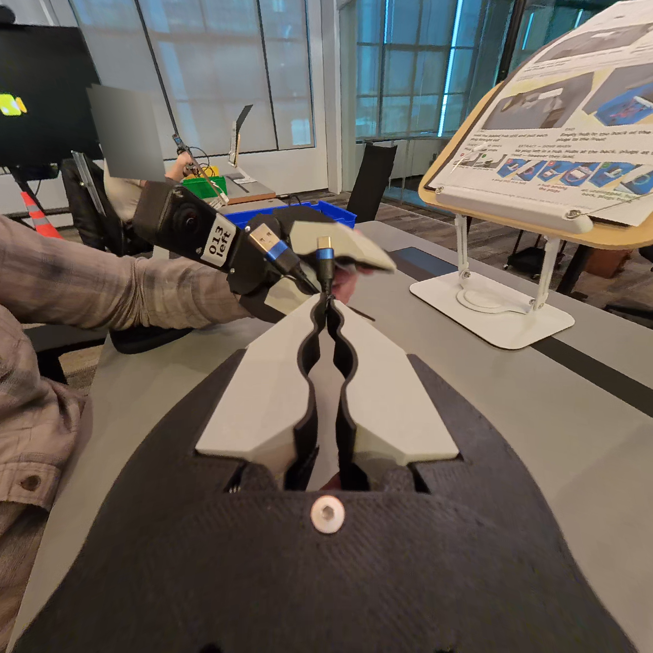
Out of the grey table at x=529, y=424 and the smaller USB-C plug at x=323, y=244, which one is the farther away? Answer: The grey table.
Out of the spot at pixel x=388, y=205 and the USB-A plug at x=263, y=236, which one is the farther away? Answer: The spot at pixel x=388, y=205.
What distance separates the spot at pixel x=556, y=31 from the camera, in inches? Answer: ~135.8 in.
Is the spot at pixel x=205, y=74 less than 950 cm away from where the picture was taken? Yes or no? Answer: Yes.
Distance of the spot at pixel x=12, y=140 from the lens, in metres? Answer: ~2.511 m.
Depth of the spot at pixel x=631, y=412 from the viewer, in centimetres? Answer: ~29.7 cm.
